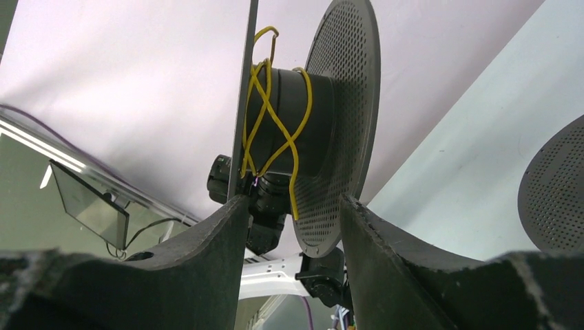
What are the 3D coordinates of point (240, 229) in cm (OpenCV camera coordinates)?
(-2.3, 2.7, 12.3)

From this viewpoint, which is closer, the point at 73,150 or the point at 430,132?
the point at 430,132

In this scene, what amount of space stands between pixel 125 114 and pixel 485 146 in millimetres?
803

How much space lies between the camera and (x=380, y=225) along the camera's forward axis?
0.10 m

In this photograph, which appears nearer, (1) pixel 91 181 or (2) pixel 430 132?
(2) pixel 430 132

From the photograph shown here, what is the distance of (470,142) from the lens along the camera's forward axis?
0.55m

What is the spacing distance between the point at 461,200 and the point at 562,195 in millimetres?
206

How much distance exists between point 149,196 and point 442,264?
2.884 feet

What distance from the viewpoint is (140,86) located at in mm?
720

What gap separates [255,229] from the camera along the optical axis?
430 mm

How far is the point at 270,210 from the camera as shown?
421 mm

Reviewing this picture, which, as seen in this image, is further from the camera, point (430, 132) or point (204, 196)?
point (204, 196)

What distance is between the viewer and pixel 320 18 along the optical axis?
0.66 meters

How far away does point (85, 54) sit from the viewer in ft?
2.27

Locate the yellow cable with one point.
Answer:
(275, 117)

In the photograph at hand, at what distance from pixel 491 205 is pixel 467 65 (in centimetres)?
41.3

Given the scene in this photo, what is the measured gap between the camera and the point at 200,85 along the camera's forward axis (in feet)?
2.35

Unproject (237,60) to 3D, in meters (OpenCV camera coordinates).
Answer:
(-0.135, -0.249, 0.696)
